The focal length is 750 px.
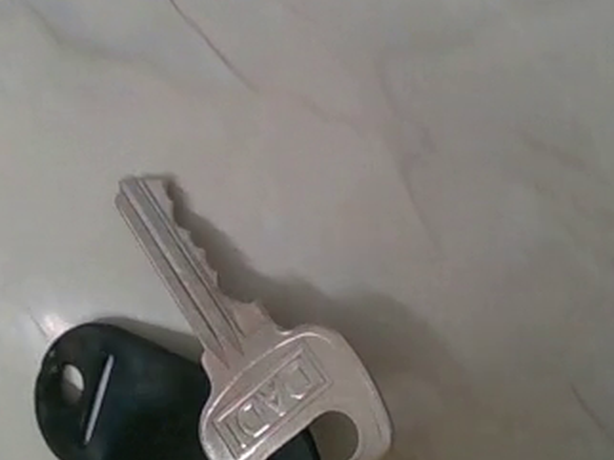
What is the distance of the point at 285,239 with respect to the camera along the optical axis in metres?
0.103

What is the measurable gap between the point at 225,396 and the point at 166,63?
0.047m

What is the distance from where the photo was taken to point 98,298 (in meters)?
0.111

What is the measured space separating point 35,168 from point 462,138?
0.063m

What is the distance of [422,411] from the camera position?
0.324ft

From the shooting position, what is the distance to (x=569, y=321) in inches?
3.67

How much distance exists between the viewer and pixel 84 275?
112mm

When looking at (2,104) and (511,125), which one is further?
(2,104)

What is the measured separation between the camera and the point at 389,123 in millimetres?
98

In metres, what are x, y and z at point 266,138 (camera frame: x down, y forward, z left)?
(-0.012, 0.103, 0.006)

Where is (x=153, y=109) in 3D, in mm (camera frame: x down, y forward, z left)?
(-17, 107, 22)

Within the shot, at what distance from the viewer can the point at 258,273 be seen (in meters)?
0.104

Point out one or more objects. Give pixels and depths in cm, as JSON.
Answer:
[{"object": "black tag", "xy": [115, 418], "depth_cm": 10.6}, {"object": "keys", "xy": [262, 378], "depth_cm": 9.8}]

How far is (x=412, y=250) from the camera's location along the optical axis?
0.322ft

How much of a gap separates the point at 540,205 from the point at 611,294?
0.54 inches

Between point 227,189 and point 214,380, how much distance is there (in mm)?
26
